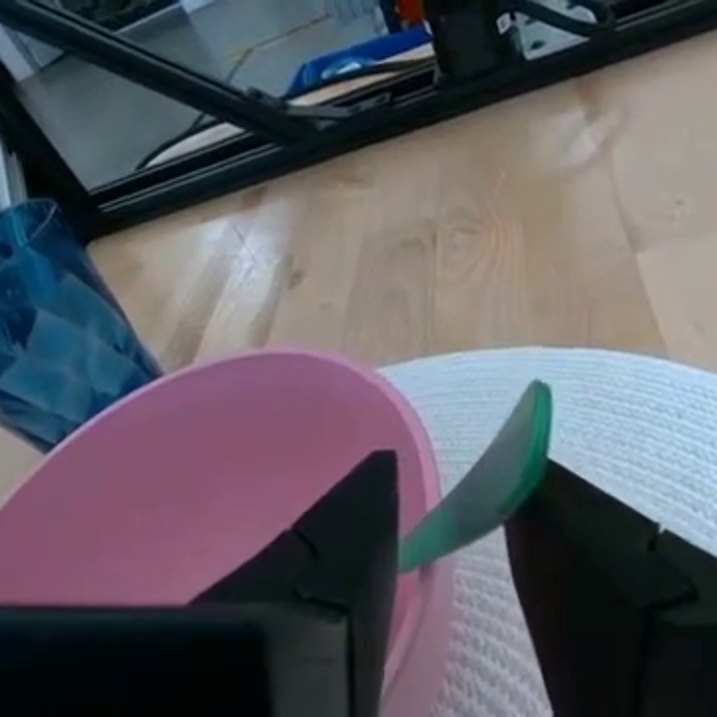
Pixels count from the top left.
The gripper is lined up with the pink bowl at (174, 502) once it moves 3.3 in left and 2.6 in down.
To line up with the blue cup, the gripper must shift left.
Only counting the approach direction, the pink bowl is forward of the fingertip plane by 3.7 in.
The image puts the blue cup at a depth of 10.2 in.
